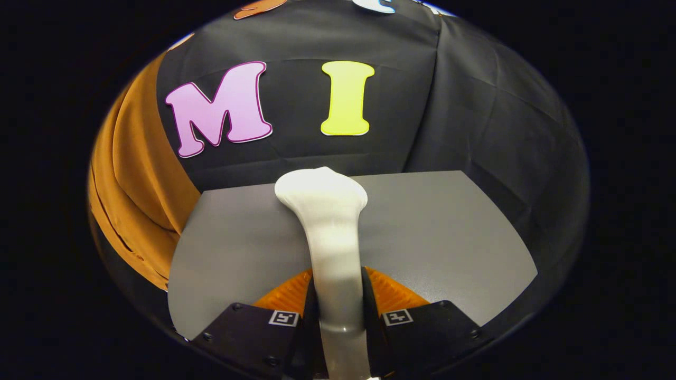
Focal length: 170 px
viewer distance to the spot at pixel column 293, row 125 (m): 0.50
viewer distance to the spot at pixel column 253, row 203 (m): 0.21
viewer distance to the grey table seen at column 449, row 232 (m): 0.18
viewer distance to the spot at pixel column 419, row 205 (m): 0.22
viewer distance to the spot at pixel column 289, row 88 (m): 0.40
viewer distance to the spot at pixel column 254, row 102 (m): 0.39
